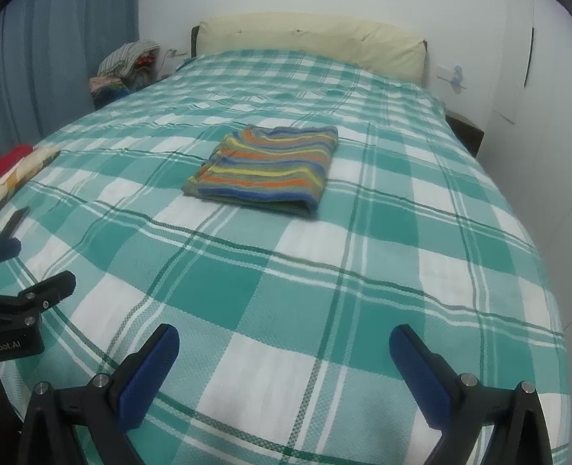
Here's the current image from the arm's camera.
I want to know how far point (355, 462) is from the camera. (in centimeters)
11.5 centimeters.
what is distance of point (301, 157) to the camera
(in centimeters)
38.9 centimeters.
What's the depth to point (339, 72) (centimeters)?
117.1 centimeters.
